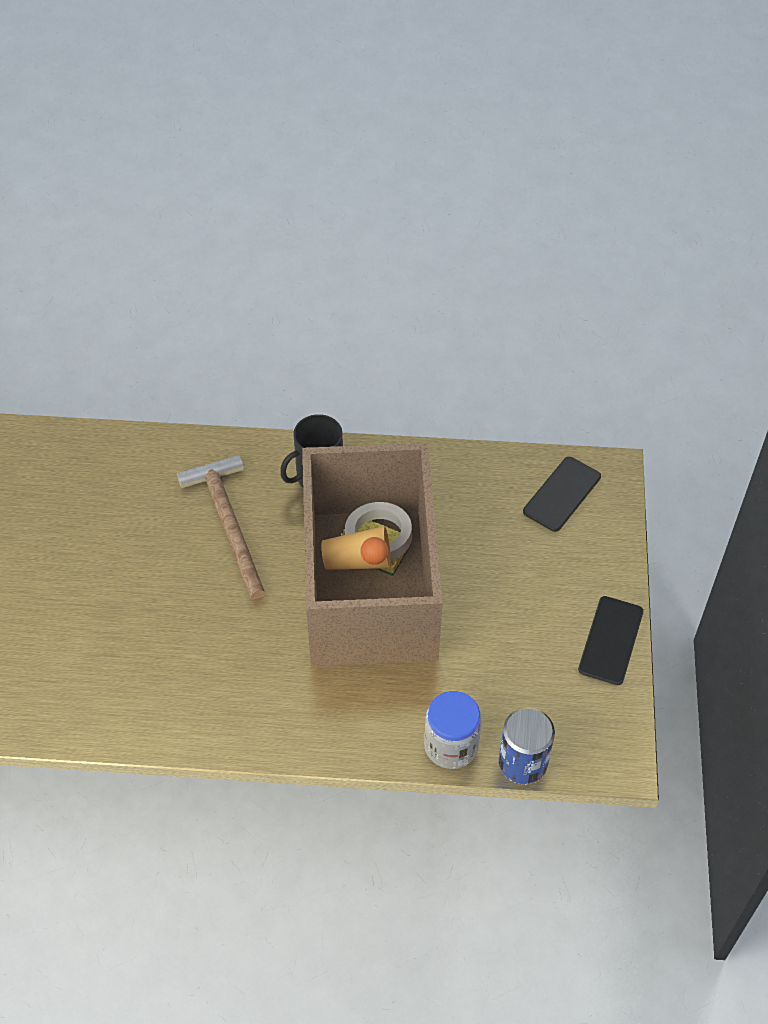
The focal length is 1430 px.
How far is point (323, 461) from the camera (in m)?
2.272
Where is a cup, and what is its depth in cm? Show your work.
Location: (350, 549)
Endpoints: (354, 533), (357, 568)
Size in pixels = √((357 - 354)² + (568 - 533)²) = 35 px
Physical size ≈ 5.5 cm
Depth = focal length · physical size / size in pixels = 1430 · 5.5 / 35 = 224.7 cm
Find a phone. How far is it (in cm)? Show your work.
Location: (562, 494)
Endpoints: (546, 481), (578, 506)
Size in pixels = √((578 - 546)² + (506 - 481)²) = 41 px
Physical size ≈ 7.1 cm
Depth = focal length · physical size / size in pixels = 1430 · 7.1 / 41 = 247.6 cm
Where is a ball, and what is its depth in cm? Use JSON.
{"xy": [374, 550], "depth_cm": 217.0}
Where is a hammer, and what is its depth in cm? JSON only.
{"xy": [227, 515], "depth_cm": 236.2}
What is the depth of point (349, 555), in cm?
222.2
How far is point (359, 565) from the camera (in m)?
2.229
